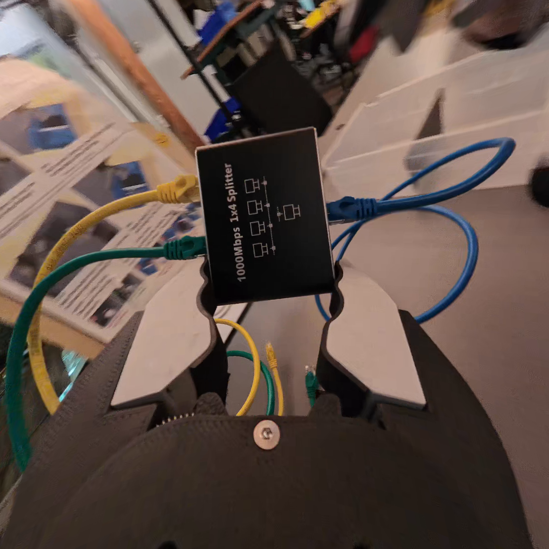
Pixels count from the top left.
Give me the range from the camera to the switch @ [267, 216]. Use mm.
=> 114
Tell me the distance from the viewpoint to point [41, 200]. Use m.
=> 0.30
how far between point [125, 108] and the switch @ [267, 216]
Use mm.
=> 5108
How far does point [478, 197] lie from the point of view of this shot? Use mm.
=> 333
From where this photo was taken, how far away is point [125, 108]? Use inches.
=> 147
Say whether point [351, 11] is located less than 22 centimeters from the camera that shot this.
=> yes
